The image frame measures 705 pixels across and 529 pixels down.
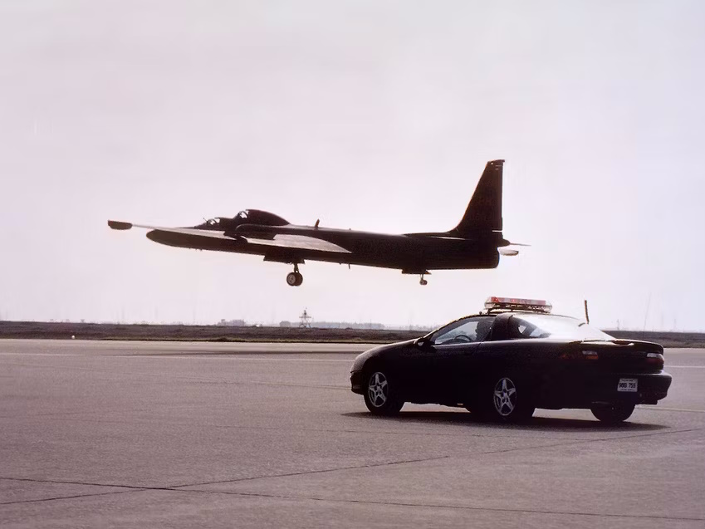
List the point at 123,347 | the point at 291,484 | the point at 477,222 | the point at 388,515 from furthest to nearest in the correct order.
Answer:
the point at 477,222, the point at 123,347, the point at 291,484, the point at 388,515

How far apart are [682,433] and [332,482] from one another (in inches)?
239

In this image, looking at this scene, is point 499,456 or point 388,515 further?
point 499,456

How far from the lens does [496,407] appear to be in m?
15.4

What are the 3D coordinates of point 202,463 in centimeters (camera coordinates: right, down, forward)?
(-136, 180, 1044)

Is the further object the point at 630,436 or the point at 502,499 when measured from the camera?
the point at 630,436

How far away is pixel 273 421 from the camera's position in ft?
47.9

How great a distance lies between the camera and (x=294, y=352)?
4156cm

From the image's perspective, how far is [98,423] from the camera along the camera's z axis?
1418 cm

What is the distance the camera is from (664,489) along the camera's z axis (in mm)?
9068

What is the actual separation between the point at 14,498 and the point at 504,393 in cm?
823

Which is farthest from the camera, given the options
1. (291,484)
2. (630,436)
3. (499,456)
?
(630,436)

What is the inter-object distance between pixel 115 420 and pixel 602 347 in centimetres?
631

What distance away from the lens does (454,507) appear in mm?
8102

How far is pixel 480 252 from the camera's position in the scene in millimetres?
58277

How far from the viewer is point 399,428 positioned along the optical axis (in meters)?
14.4

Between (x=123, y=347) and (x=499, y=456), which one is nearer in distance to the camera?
(x=499, y=456)

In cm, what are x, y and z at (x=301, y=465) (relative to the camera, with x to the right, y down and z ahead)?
(-46, 181, 1040)

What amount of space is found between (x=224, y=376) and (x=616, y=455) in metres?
14.6

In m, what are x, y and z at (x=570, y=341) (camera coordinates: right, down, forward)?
(2.84, 1.01, 15.04)

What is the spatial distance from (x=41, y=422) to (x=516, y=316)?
6468mm

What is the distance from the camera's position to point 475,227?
58.9 meters

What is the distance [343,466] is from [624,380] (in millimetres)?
5836
